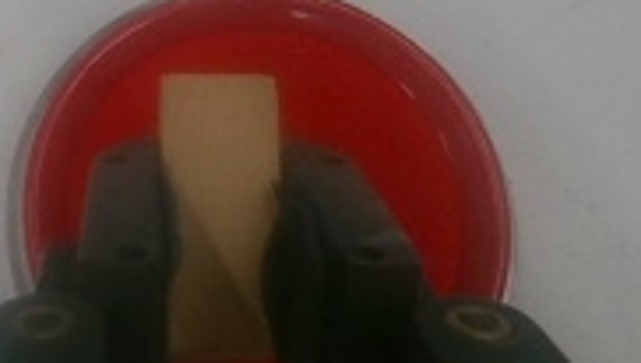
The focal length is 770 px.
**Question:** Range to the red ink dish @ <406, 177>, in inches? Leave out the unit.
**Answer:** 5.1

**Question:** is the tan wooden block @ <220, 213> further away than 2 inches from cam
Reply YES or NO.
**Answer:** YES

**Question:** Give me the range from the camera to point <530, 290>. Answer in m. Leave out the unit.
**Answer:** 0.143

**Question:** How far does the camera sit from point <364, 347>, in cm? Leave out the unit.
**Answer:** 7.7

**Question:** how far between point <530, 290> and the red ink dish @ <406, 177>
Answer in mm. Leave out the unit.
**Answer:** 32

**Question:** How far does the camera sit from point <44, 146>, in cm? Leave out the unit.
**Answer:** 11.2

